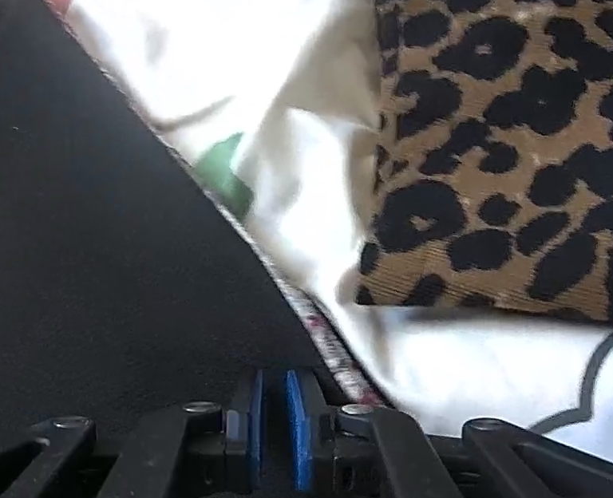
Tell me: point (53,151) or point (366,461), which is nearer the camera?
point (366,461)
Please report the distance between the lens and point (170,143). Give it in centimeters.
24.0 centimeters
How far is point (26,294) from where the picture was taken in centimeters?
20.0 centimeters
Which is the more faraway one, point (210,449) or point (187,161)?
point (187,161)
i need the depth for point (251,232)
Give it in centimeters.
20.0 centimeters
